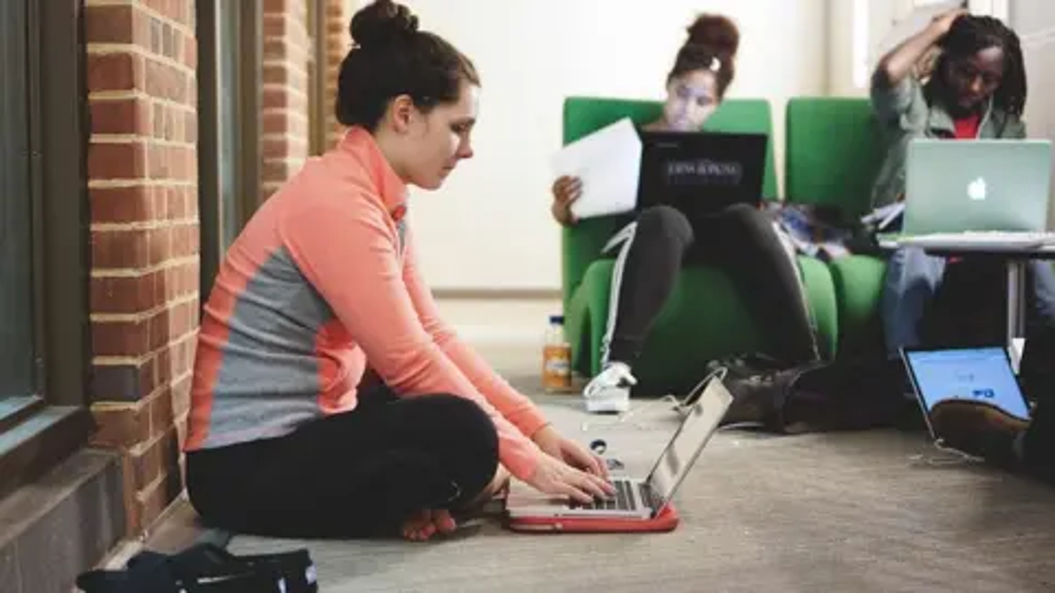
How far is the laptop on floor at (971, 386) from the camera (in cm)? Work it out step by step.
Edge pixels: (900, 352), (1027, 424)
Actual size ~ 34.4 cm
Apparent size = sqrt((1027 - 900)**2 + (424 - 352)**2) = 146 px
Focal length ~ 1280 px
Depth = focal length * actual size / apparent size = 1280 * 34.4 / 146 = 301.6 cm
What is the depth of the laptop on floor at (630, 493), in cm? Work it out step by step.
Edge pixels: (505, 520), (733, 398)
Actual size ~ 43.8 cm
Apparent size = sqrt((733 - 505)**2 + (520 - 398)**2) = 259 px
Depth = focal length * actual size / apparent size = 1280 * 43.8 / 259 = 216.5 cm
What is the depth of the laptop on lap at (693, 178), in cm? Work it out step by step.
Edge pixels: (640, 172), (764, 175)
Actual size ~ 36.1 cm
Apparent size = sqrt((764 - 640)**2 + (175 - 172)**2) = 124 px
Depth = focal length * actual size / apparent size = 1280 * 36.1 / 124 = 372.6 cm
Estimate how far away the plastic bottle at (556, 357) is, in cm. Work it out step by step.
Edge pixels: (556, 314), (556, 392)
Actual size ~ 23.2 cm
Apparent size = 392 - 314 = 78 px
Depth = focal length * actual size / apparent size = 1280 * 23.2 / 78 = 380.7 cm
